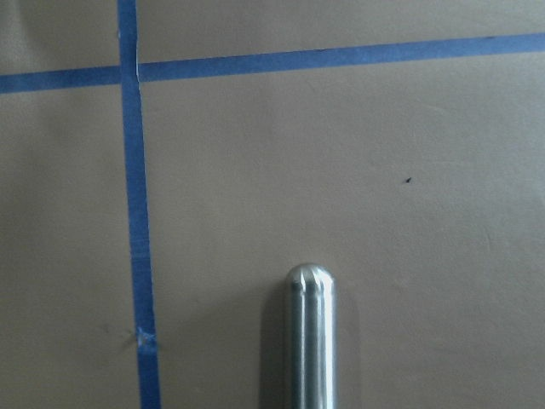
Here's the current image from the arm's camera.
Distance of the spot at x=177, y=91 relative to the spot at x=140, y=196 in centimeters?

5.6

Camera distance of the spot at x=7, y=321 in centimeters?

19.1

Is the spot at x=481, y=259 less than 15 cm from the camera?

no

